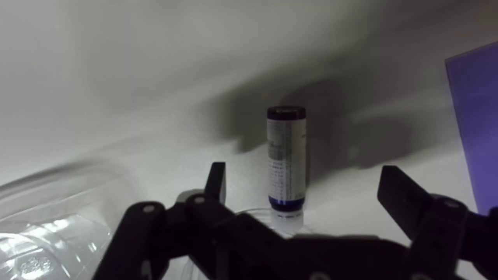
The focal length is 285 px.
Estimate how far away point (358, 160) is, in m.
0.19
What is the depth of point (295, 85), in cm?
18.3
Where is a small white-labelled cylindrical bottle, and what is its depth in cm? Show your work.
Position in the image: (287, 159)
Endpoints: (286, 106), (288, 217)
Apparent size = sqrt((288 - 286)^2 + (217 - 106)^2) = 111 px
Real size: about 7.4 cm
Distance from the camera = focal length * real size / apparent size = 285 * 7.4 / 111 = 19.0 cm
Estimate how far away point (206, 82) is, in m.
0.19
